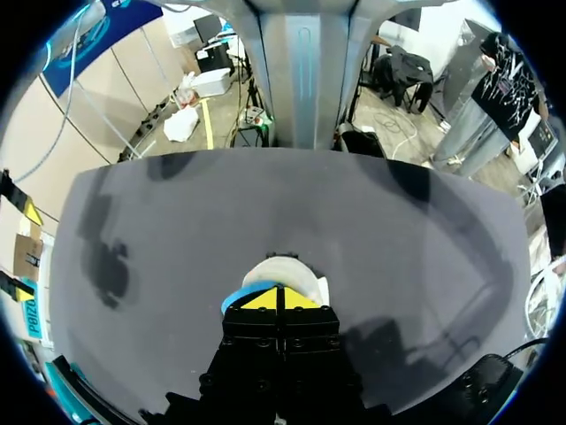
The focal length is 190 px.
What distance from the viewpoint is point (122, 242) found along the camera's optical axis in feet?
0.836

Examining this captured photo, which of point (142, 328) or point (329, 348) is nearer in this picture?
point (329, 348)

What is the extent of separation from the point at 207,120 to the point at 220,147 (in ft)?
1.591

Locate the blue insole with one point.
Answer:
(236, 297)

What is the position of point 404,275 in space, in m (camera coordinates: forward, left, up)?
(0.203, -0.166, -0.079)

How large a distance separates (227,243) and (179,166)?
187 mm

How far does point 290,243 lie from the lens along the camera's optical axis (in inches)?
9.29

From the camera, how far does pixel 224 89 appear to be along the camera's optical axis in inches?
66.16

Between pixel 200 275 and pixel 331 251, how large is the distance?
175 mm

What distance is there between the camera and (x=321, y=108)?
0.499m

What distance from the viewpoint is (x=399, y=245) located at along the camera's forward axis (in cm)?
22.0

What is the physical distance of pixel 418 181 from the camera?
25.7 cm

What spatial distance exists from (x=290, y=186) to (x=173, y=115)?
175.5 cm

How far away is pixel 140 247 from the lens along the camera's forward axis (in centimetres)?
24.9

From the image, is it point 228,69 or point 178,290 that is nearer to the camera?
point 178,290

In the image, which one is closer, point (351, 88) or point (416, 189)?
point (416, 189)

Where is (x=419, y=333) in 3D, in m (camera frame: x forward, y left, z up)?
(0.167, -0.191, -0.161)

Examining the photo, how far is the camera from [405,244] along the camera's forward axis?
0.722ft
